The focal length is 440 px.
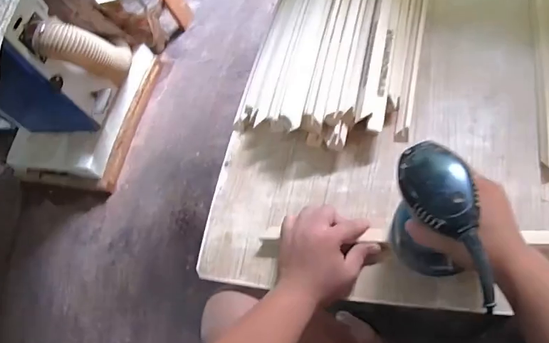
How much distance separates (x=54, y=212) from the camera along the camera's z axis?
1.60 meters

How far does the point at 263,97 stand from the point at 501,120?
35.8cm

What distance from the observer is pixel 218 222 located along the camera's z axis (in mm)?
665

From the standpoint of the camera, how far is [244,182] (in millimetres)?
677

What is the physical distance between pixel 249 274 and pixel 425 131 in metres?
0.33

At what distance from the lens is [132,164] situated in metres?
1.56

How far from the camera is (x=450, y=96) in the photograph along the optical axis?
2.020ft

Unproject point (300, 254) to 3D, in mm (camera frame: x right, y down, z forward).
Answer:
(31, 98, 516)

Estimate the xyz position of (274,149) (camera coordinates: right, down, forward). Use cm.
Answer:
(-0.1, -3.4, 66.9)

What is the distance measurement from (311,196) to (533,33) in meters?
0.45

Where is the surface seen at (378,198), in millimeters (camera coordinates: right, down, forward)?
(141, 37, 588)

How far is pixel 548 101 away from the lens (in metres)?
0.55

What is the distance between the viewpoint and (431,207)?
0.40 meters

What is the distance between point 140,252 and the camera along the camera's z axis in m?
1.37

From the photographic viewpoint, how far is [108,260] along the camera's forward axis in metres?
1.40
